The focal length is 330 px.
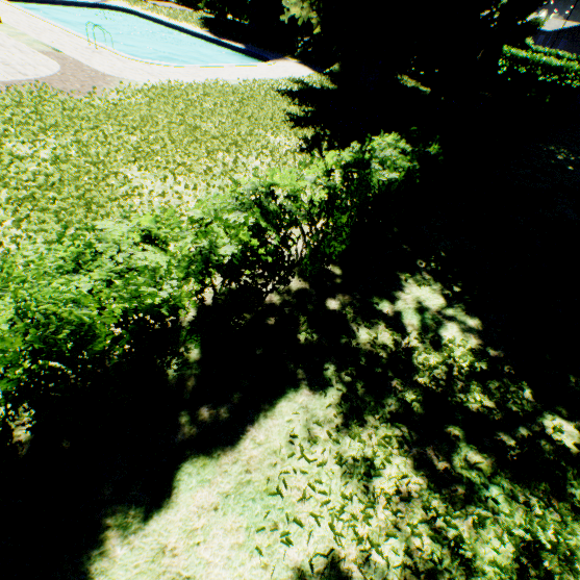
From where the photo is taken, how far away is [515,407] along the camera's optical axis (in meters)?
4.51

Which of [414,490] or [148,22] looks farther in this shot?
[148,22]

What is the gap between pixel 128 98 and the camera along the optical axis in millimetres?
12048

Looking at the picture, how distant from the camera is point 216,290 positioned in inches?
201

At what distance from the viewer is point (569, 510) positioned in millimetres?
3318

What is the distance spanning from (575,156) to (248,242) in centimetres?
1899

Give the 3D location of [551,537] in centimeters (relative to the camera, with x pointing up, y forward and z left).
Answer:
(-239, 318, -252)

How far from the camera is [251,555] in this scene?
291 centimetres

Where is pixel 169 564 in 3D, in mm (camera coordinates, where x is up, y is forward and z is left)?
(-2393, 2811, 1051)

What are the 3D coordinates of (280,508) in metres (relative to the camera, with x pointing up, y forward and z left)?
(-2.19, 3.26, 0.09)

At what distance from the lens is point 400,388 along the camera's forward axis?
4.61m

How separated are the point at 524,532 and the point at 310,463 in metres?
2.12

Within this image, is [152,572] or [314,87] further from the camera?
[314,87]

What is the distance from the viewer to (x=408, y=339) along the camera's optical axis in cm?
531

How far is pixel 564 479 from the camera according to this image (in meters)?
3.66

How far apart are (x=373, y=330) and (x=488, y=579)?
126 inches

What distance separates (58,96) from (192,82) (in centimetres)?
596

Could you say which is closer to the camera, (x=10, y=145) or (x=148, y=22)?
(x=10, y=145)

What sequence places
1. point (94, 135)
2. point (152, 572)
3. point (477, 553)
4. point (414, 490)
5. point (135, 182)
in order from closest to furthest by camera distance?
point (152, 572) → point (477, 553) → point (414, 490) → point (135, 182) → point (94, 135)

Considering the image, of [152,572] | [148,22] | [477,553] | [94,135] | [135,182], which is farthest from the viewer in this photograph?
[148,22]

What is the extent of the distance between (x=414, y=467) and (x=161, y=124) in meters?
11.4

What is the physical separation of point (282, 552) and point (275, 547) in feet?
0.25

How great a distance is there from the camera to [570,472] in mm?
3775
